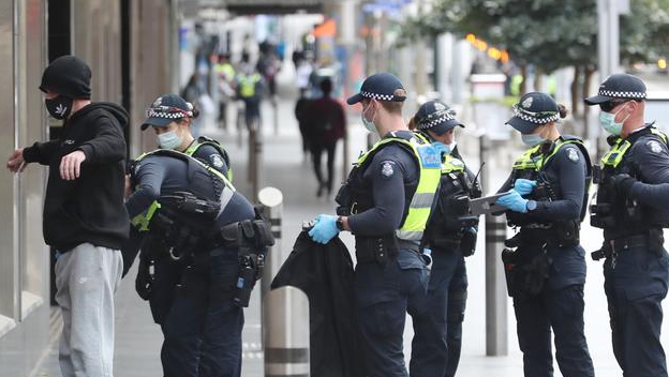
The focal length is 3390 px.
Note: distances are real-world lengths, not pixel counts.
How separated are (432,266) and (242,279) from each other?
5.01ft

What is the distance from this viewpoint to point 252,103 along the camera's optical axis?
77246mm

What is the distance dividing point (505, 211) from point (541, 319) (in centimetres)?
65

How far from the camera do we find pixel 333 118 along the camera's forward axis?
47.6 m

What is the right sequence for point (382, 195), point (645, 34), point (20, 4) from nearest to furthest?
point (382, 195) → point (20, 4) → point (645, 34)

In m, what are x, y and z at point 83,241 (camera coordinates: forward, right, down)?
(15.34, -1.14, 0.24)

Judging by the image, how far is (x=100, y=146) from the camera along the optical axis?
1497 cm

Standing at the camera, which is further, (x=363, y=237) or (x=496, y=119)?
(x=496, y=119)

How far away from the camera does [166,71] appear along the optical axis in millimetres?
59213

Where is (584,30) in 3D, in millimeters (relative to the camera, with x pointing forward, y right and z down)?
(56536, 4179, -2640)

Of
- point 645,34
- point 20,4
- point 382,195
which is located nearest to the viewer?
point 382,195

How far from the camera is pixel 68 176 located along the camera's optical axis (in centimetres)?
1437

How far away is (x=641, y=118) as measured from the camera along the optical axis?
17.6m

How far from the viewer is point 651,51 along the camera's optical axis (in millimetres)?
57851

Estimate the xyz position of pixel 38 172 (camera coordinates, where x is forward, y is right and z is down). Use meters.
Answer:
(21.73, -1.90, -0.10)

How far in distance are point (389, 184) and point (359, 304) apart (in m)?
0.73

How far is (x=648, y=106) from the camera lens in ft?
123

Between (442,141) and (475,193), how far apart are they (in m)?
0.41

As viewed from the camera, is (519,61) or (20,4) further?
(519,61)

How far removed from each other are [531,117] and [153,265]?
2184mm

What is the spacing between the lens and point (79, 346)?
50.7 ft

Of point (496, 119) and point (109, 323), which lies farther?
point (496, 119)

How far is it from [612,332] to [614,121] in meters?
1.15
